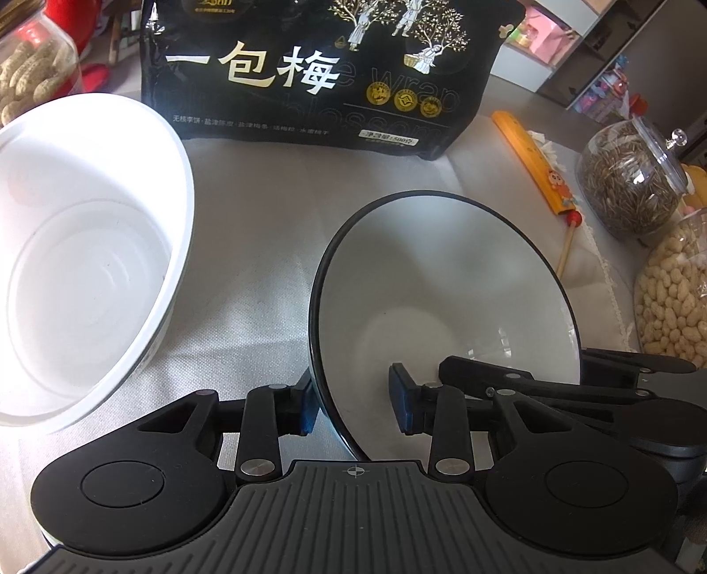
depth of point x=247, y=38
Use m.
0.147 m
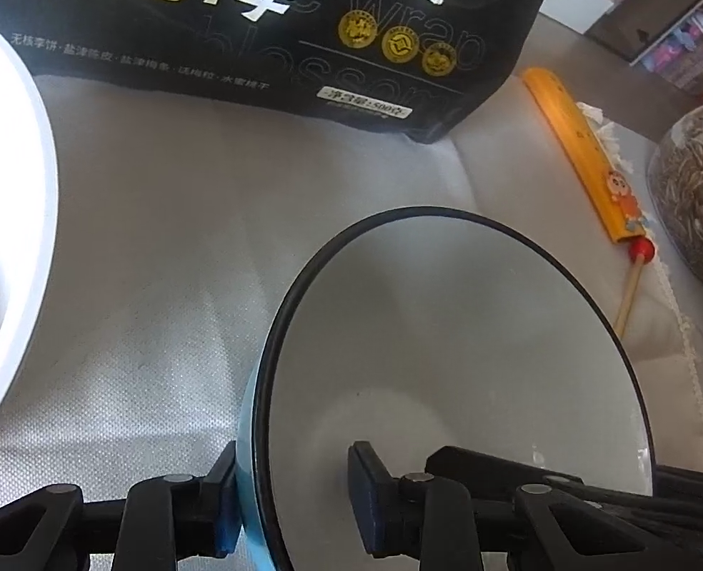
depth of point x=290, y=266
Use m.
0.209 m
